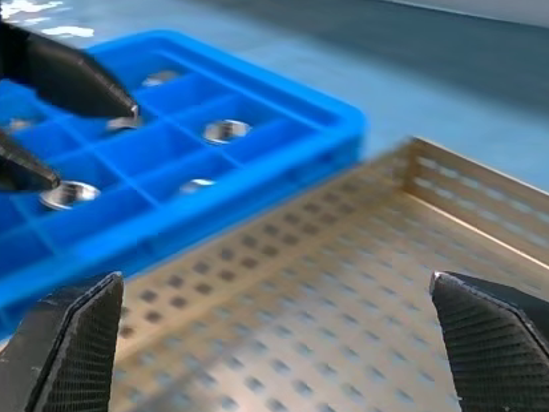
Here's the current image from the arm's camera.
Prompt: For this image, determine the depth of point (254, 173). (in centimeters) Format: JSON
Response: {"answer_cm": 25.3}

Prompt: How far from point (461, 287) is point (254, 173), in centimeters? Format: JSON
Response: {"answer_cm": 16.6}

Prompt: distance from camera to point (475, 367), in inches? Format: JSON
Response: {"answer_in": 3.6}

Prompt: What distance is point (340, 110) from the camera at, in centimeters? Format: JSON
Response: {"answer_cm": 31.5}

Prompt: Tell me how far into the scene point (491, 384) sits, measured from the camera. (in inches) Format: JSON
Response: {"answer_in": 3.4}

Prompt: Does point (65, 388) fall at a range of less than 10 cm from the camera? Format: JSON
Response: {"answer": true}

